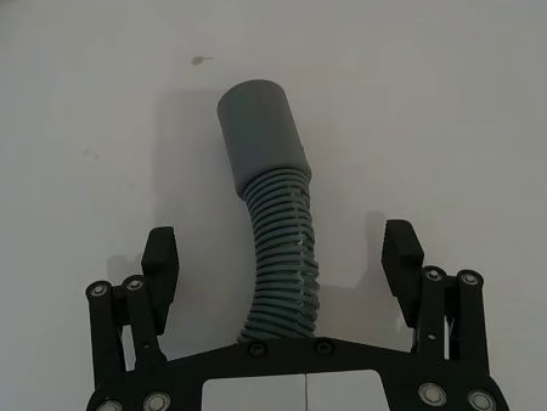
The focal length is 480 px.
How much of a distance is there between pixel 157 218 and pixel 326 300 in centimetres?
6.5

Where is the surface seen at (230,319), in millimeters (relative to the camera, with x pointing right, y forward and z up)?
(-14, 157, -37)

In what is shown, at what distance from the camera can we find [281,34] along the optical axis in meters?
0.197

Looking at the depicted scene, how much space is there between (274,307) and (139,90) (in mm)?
100

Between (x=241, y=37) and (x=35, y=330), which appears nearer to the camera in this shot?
(x=35, y=330)

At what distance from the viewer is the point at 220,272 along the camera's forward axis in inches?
6.40

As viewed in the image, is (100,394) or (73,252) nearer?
(100,394)

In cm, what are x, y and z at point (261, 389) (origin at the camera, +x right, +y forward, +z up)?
(-0.3, 10.7, -4.1)

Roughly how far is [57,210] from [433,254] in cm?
13.2

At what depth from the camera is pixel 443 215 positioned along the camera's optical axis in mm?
171

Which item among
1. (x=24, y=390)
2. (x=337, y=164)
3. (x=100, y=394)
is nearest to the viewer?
(x=100, y=394)

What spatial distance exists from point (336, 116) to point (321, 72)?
0.021 m

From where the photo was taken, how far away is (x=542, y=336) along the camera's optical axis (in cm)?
15.7

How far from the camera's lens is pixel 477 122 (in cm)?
18.6

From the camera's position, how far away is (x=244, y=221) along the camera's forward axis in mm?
170

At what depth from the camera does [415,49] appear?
0.646 feet

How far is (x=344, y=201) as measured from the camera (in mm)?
172

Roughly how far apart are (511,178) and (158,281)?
132 mm

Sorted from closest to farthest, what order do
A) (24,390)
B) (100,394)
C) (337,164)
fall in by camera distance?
1. (100,394)
2. (24,390)
3. (337,164)

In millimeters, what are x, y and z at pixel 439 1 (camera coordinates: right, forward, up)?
(73, 206, 90)

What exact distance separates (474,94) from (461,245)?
2.54 inches

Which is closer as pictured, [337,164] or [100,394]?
[100,394]

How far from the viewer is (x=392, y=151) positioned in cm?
18.0
